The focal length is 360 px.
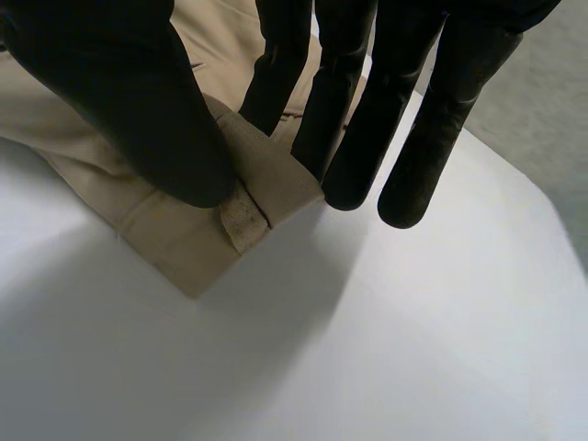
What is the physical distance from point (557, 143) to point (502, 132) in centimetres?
8.4

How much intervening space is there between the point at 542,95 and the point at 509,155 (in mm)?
106

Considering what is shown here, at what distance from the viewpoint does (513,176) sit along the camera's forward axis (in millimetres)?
580

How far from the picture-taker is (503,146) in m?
0.624

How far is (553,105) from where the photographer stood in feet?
1.867

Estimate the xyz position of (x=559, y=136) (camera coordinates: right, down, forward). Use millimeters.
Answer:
(438, -132, 585)

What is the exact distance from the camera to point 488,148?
2.055 feet

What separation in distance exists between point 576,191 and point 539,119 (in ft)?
0.467

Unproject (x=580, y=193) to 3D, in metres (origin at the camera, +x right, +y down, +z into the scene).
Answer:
(0.492, -0.041, 0.609)

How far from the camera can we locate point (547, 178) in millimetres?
619

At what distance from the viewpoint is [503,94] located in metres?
0.589

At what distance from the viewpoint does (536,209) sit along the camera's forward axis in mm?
514

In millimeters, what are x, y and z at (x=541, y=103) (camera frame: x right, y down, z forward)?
(402, -183, 575)

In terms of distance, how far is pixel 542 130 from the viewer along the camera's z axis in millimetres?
590

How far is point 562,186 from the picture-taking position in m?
0.615
